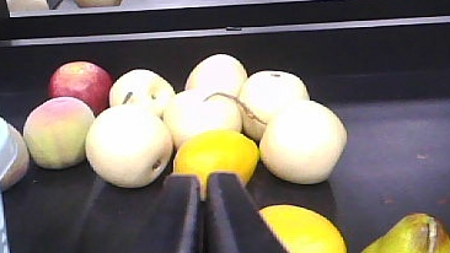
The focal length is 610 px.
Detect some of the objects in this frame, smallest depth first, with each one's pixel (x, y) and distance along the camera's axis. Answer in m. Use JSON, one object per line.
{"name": "yellow lemon", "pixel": [201, 155], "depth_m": 0.564}
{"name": "red apple", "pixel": [89, 82], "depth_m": 0.716}

